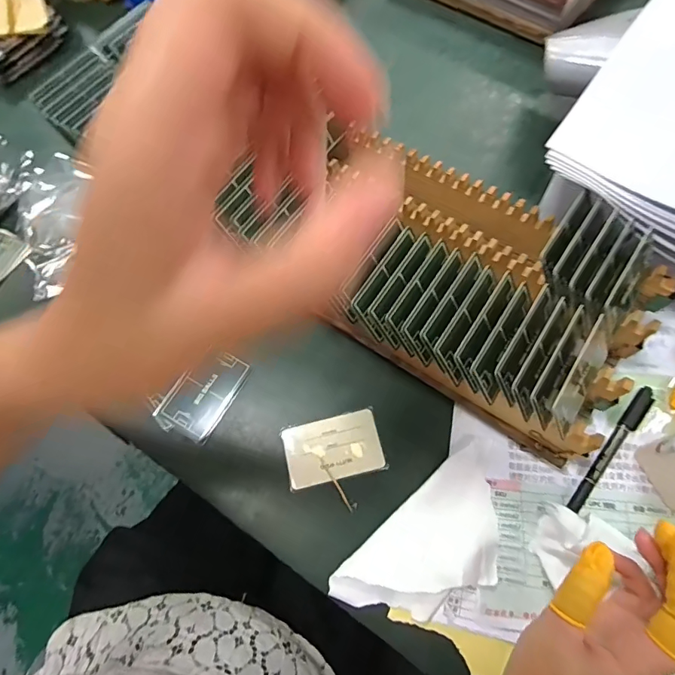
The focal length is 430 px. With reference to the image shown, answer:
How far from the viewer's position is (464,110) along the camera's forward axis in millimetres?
527

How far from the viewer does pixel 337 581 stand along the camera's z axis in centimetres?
34.3

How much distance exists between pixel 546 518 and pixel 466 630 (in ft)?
0.35

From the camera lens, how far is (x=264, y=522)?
14.66 inches

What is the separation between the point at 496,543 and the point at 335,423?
0.16 meters

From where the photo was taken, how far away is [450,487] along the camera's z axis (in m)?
0.37

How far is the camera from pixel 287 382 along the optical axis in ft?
1.35

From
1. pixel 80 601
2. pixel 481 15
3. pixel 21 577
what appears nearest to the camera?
pixel 80 601

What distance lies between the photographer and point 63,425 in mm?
1160

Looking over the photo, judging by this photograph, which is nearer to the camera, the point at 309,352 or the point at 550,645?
the point at 550,645

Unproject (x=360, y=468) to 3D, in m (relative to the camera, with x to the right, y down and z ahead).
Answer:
(0.020, 0.116, 0.382)

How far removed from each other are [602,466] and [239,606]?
370 millimetres

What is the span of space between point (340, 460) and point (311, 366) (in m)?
0.09

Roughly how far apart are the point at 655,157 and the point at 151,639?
0.60 meters

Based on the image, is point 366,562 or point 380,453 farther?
point 380,453

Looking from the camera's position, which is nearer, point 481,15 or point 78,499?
point 481,15

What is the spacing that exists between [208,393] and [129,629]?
0.755ft

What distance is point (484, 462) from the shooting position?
37.6 centimetres

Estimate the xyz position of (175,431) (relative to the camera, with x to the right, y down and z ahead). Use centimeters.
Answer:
(-15.2, 8.8, 40.6)

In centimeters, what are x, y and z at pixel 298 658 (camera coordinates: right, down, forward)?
(-3.7, 30.9, 41.6)

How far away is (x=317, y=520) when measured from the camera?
0.37 metres

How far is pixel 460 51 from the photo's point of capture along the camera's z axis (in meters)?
0.57

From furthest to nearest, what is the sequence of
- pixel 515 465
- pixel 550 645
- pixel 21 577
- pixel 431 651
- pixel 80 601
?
1. pixel 21 577
2. pixel 80 601
3. pixel 515 465
4. pixel 431 651
5. pixel 550 645
